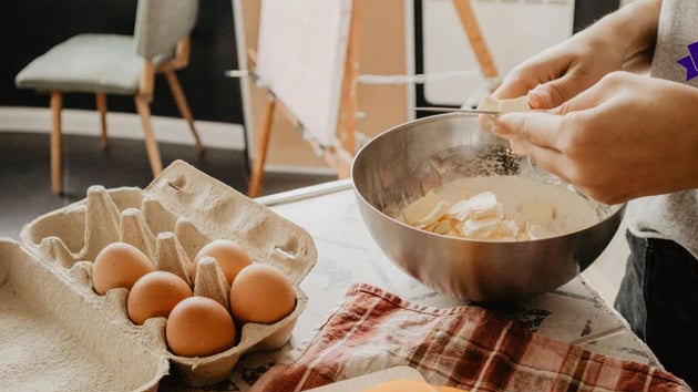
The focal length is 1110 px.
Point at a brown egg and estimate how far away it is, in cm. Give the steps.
Position in the image: (199, 328)
Edge pixels: (165, 329), (235, 327)
Size in pixels = √((235 - 165)² + (329 - 327)²) = 70 px
Physical size ≈ 5.2 cm
Distance = focal length · physical size / size in pixels = 1110 · 5.2 / 70 = 82.5 cm
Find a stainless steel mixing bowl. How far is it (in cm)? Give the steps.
Position in the image: (462, 257)
Edge pixels: (358, 153), (575, 275)
Size in pixels = √((575 - 358)² + (275 - 153)²) = 249 px
Physical size ≈ 20.1 cm
Distance = focal length · physical size / size in pixels = 1110 · 20.1 / 249 = 89.6 cm
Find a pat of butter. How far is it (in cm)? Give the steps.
Position in the image: (504, 104)
Edge pixels: (479, 104), (527, 104)
Size in pixels = 527 - 479 = 48 px
Physical size ≈ 4.0 cm
Distance = focal length · physical size / size in pixels = 1110 · 4.0 / 48 = 92.5 cm
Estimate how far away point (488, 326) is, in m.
0.890
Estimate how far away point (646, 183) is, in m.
0.790
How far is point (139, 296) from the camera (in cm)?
83.6
